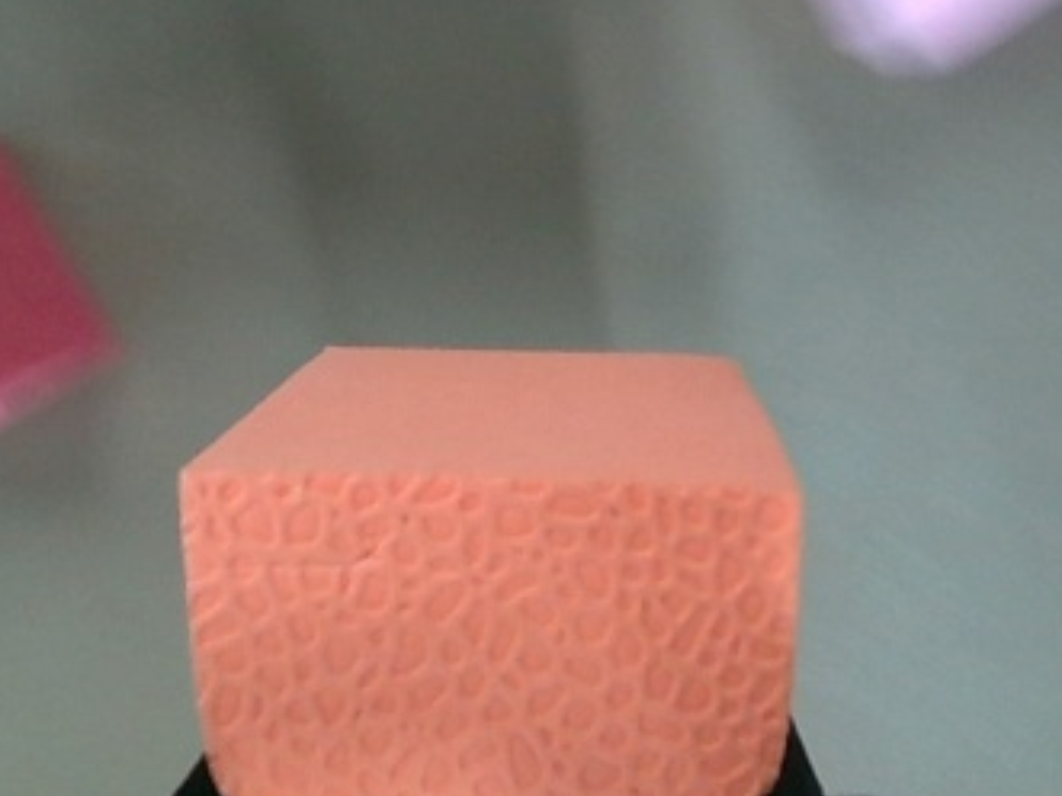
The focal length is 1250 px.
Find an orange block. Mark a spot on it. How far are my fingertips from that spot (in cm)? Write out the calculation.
Where the fingertips would meet: pixel (513, 733), depth ≈ 16.4 cm
Orange block: pixel (498, 579), depth ≈ 11.8 cm
Forward = object depth − fingertip depth = 11.8 − 16.4 = -4.6 cm
Right of the fingertips ≈ 0.2 cm
Down from the fingertips ≈ -3.1 cm
Straight-line distance = √(forward² + right² + down²) = √((-4.6)² + 0.2² + (-3.1)²) = 5.6 cm
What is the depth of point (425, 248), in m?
0.288
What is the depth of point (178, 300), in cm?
29.2
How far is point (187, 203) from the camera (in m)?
0.289
